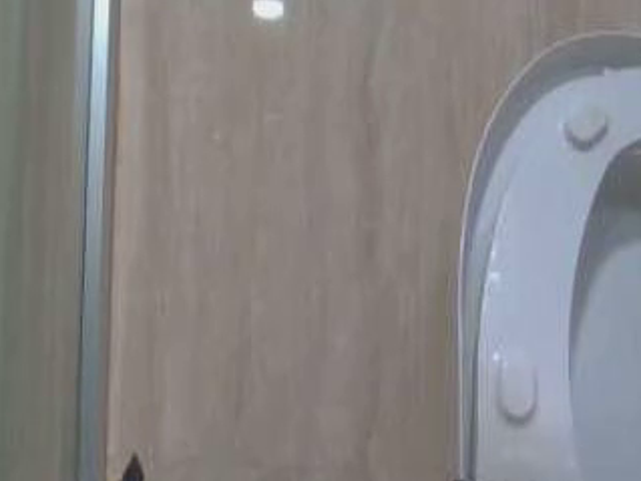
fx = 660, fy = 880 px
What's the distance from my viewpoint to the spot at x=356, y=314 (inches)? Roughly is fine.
34 in or so.
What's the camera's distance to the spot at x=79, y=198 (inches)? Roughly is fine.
It's about 32 in away.
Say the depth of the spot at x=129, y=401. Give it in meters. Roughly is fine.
Approximately 0.82 m.
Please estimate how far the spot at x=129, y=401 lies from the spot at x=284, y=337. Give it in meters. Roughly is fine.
That's roughly 0.21 m.
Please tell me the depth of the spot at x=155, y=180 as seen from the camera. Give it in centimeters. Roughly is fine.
Estimated at 87 cm.
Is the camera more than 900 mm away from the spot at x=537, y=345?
no
